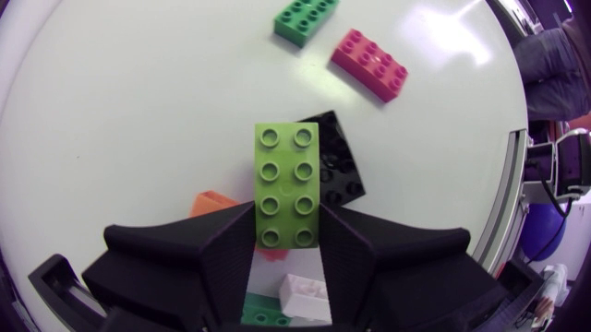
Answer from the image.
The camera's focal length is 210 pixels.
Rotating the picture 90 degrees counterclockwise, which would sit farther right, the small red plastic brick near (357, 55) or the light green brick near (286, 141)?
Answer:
the light green brick
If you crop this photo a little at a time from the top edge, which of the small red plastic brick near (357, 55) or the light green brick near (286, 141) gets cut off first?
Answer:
the small red plastic brick
